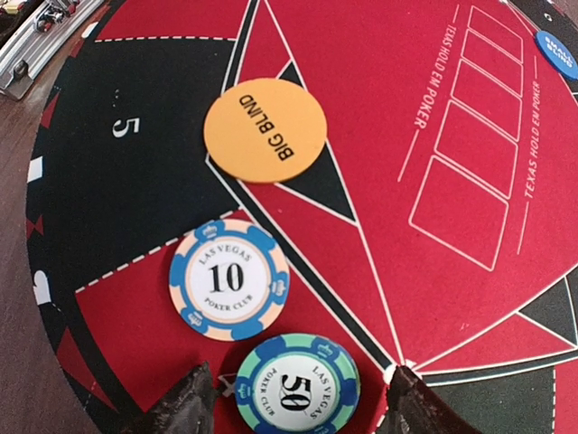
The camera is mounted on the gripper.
fingertips → the blue disc at (298, 384) = 5mm
